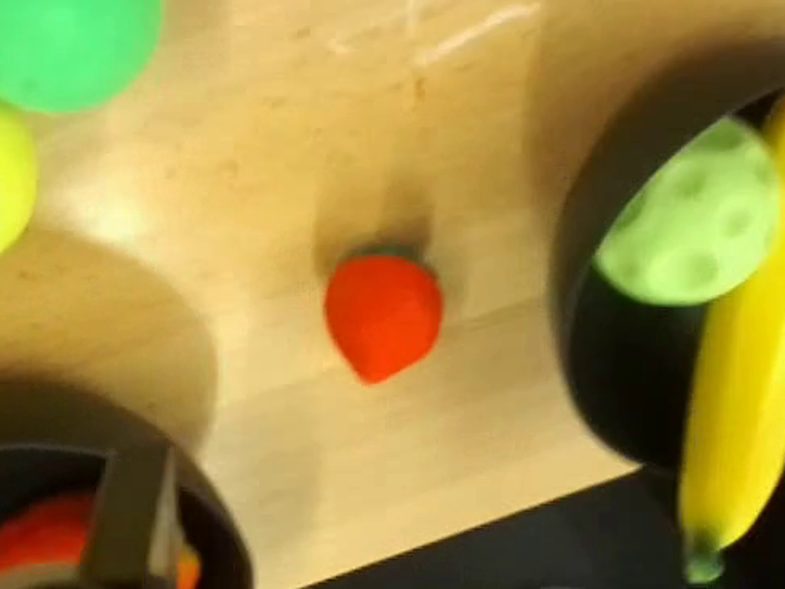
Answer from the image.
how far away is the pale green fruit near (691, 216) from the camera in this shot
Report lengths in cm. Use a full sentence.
The depth of the pale green fruit near (691, 216) is 35.3 centimetres.
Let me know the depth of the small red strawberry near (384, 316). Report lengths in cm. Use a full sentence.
Relative to the camera, the small red strawberry near (384, 316) sits at a depth of 40.1 centimetres.
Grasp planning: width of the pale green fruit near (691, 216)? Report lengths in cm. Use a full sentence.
The pale green fruit near (691, 216) is roughly 6.0 centimetres across.
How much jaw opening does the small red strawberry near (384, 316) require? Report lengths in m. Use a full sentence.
To fit around the small red strawberry near (384, 316), the fingers should spread 0.042 metres.
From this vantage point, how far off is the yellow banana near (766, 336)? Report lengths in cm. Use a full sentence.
The distance from the camera to the yellow banana near (766, 336) is 40.1 centimetres.
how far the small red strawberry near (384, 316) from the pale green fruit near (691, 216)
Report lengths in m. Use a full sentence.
The 3D distance between the small red strawberry near (384, 316) and the pale green fruit near (691, 216) comes to 0.105 metres.
